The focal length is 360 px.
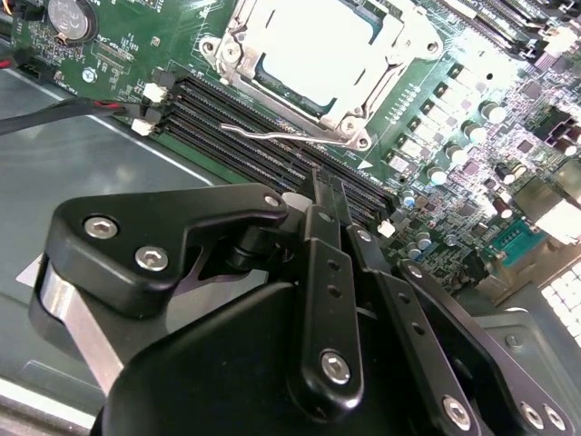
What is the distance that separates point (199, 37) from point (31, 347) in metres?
0.151

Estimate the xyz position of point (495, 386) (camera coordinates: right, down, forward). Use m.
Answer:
(0.049, 0.041, 0.085)

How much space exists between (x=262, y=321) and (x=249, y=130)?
14.2 cm

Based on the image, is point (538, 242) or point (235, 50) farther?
point (538, 242)

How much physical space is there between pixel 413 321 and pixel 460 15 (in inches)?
5.73

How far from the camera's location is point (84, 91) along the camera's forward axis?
200 millimetres

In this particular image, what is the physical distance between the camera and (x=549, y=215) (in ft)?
0.576

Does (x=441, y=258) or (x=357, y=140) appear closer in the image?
(x=357, y=140)

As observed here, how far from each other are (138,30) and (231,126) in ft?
0.216

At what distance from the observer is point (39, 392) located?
0.087 m

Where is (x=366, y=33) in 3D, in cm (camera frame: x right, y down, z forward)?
(3.5, -8.3, 16.3)

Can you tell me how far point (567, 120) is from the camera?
17.1cm

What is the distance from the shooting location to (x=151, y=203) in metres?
0.087

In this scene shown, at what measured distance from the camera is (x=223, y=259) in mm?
111

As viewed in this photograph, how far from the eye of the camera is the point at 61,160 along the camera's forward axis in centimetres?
16.3

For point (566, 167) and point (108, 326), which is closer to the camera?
point (108, 326)

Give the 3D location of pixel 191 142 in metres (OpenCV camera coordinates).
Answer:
(-0.056, -0.042, 0.205)

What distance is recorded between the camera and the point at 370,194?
20.9 centimetres

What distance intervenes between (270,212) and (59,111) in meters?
0.108

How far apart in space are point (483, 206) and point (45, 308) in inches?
8.37

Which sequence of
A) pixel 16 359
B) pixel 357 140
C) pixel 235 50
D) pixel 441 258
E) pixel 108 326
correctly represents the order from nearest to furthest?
pixel 108 326 → pixel 16 359 → pixel 235 50 → pixel 357 140 → pixel 441 258

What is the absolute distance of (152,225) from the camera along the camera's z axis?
8.0 centimetres

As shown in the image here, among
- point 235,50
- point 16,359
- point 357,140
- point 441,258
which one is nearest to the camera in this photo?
point 16,359
